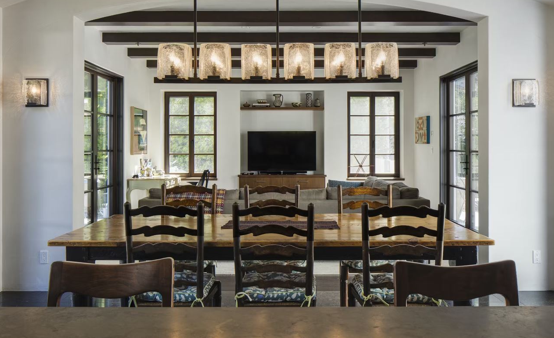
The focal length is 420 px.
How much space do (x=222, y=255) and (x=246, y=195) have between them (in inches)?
42.6

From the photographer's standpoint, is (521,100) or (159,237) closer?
(159,237)

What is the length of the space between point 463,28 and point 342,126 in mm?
3136

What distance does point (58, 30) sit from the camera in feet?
12.5

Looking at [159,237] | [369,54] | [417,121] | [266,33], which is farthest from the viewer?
[417,121]

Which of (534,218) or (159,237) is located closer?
(159,237)

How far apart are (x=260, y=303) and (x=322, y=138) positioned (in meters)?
6.49

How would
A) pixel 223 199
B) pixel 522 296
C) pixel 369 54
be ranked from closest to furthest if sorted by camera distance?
pixel 369 54 < pixel 522 296 < pixel 223 199

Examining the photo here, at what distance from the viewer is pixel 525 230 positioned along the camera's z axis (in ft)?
12.4

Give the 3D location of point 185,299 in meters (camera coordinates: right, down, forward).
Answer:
(-0.49, 0.70, 2.26)

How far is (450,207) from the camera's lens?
20.9 feet

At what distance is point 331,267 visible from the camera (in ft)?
15.1

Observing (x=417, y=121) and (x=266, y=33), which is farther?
(x=417, y=121)

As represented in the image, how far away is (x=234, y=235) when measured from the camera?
2.18 metres

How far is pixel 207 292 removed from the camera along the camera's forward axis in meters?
2.35

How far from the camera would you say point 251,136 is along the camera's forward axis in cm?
831

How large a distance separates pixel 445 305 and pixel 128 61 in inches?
225

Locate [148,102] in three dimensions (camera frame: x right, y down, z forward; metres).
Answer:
(-2.42, -1.25, 7.98)

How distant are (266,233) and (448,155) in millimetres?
4860

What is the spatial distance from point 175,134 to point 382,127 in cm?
413

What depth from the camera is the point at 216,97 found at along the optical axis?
8.21 metres

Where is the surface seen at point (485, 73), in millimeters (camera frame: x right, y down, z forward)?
(1872, -860, 3802)

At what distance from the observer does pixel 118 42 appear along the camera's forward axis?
5519 millimetres
